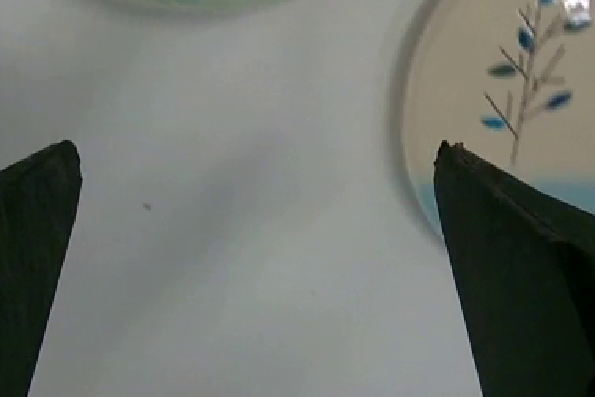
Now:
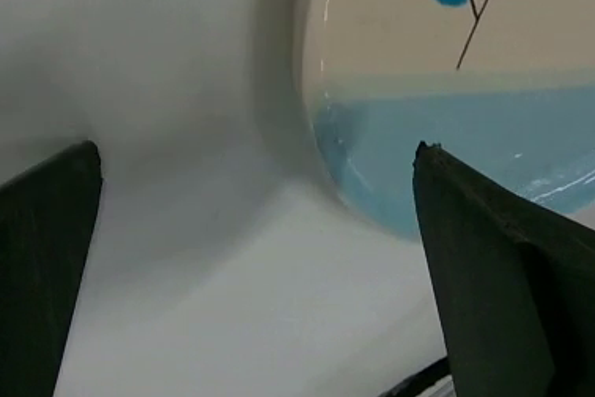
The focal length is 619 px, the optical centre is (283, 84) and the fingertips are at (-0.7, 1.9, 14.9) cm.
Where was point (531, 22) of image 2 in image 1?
[559, 139]
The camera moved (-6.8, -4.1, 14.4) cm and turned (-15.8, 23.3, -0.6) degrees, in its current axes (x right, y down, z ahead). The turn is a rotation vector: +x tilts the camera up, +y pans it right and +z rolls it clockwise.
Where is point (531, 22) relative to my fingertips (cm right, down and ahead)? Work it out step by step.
Same point in image 1: (559, 139)
Lens distortion: small
Corrected for the turn = (559, 139) rotated by (15.8, -23.3, 0.6) degrees = (292, -31)
Shift in x = 292 - 531 = -239 px
Pixels from centre = 292 - 283 = 9 px
Depth = (focal length · move right - pixels from centre · move ahead) / shift = (619 · (-6.8) - 9 · 14.4) / (-239) = (-4209.2 - 129.6) / (-239) = -4338.8 / (-239) = 18.2 cm
Right of the camera = (x - centre x) · depth / focal length = (531 - 283) · 18.2 / 619 = 7.3 cm
Down from the camera = (y - centre y) · depth / focal length = (22 - 84) · 18.2 / 619 = -1.8 cm
Offset = (right, down, depth) - fingertips = (7.3, -1.8, 18.2) - (-0.7, 1.9, 14.9) = (8.0, -3.7, 3.3) cm
Would closing now pinch that exact spot? no
